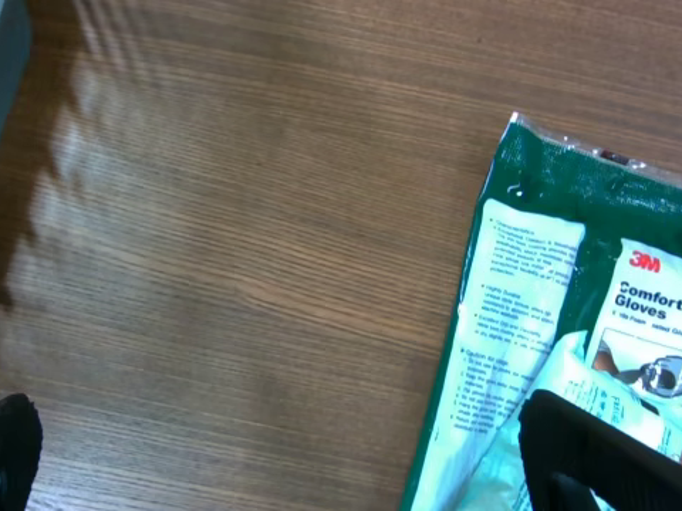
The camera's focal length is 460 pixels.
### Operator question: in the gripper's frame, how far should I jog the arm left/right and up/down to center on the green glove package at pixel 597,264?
Go 16.0 centimeters to the right and 3.3 centimeters down.

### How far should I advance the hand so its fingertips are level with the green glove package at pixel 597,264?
Roughly 13.6 centimeters ahead of the tips.

